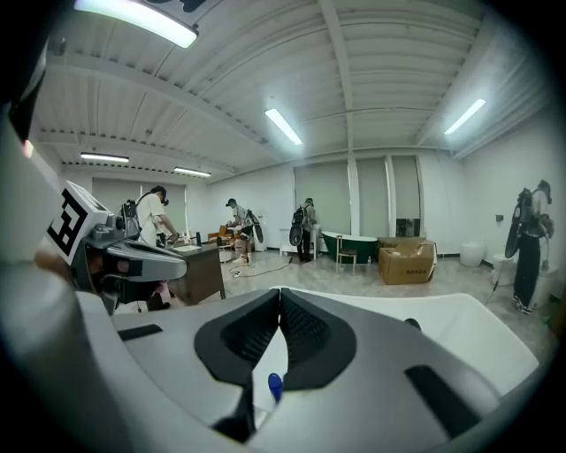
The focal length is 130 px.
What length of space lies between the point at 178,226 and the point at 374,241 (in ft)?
21.269

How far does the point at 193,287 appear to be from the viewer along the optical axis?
1216 millimetres

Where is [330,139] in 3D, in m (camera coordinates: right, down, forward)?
(1.186, -2.104, 2.875)

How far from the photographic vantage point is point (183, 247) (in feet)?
5.120

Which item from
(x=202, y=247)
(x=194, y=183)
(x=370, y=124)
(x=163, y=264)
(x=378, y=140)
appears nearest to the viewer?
(x=163, y=264)

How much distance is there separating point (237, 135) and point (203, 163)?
165.9 centimetres

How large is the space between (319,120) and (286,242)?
2.948 metres

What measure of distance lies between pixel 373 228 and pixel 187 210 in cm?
651.9

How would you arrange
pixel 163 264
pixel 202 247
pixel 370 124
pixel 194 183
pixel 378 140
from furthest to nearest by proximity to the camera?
pixel 194 183
pixel 378 140
pixel 370 124
pixel 202 247
pixel 163 264

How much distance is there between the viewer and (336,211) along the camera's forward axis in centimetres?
354.1

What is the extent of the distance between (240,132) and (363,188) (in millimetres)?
3170

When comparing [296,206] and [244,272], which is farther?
[296,206]

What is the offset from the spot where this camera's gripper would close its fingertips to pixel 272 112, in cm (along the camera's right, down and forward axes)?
(-12.6, -162.9, 145.5)

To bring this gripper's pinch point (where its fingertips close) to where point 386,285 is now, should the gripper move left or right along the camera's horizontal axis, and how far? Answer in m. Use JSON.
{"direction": "right", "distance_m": 1.655}

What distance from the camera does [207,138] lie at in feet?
8.175

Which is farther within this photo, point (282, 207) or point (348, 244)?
point (282, 207)

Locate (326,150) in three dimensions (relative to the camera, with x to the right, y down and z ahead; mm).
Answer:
(1173, -1944, 3174)

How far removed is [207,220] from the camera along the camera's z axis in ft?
17.834

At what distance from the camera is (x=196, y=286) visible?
125.8 centimetres

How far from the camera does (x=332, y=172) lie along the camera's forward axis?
3497 mm

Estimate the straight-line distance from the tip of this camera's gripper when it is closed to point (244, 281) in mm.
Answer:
2405

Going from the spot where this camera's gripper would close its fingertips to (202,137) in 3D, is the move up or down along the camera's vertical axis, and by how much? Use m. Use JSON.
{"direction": "up", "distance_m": 1.991}

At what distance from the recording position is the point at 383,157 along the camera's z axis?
2.776 meters

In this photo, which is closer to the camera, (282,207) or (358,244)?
(358,244)

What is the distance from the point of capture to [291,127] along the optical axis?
196.6cm

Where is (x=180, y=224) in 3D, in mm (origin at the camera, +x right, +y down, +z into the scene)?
(-4118, -7, 4676)

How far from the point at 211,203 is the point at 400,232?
675.7cm
